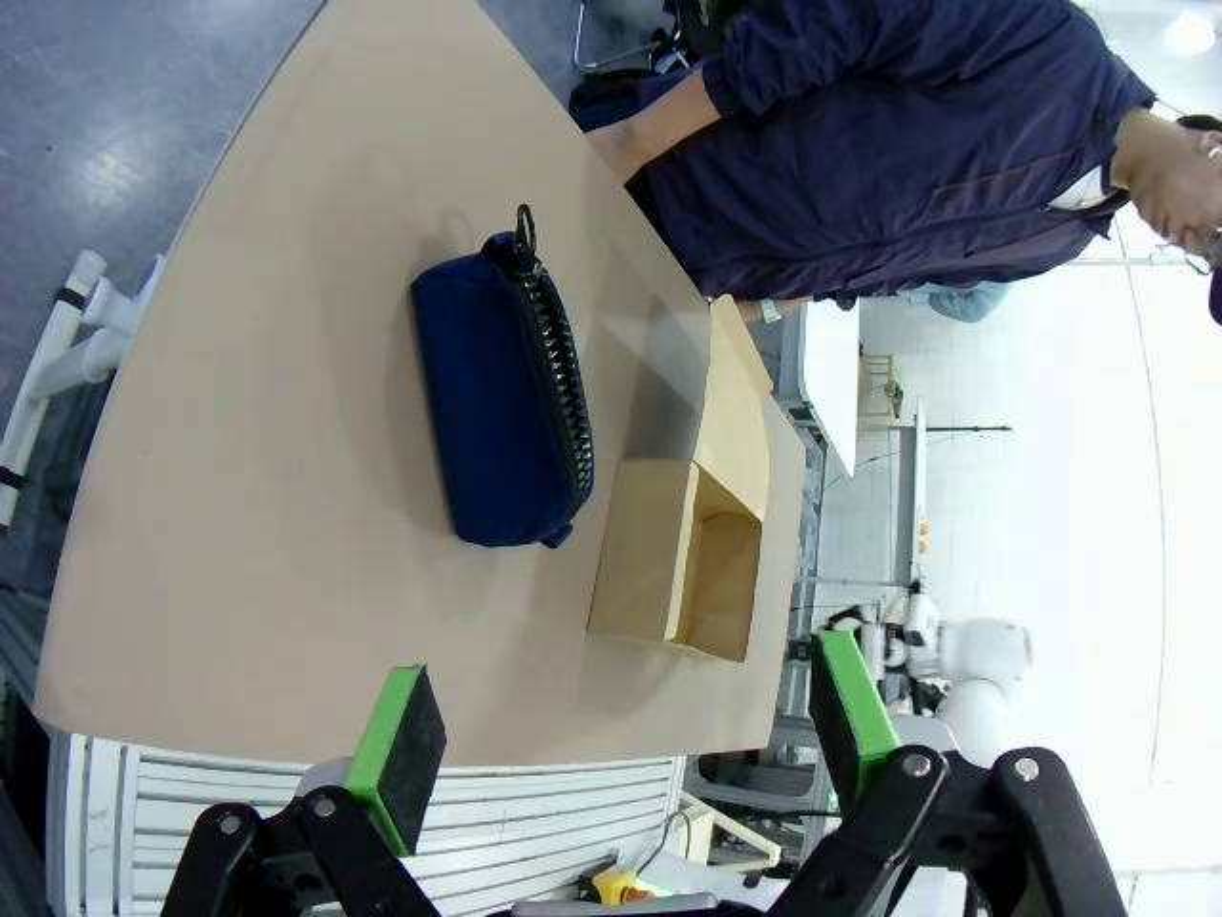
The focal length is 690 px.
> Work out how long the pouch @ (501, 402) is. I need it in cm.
Around 20.5 cm.
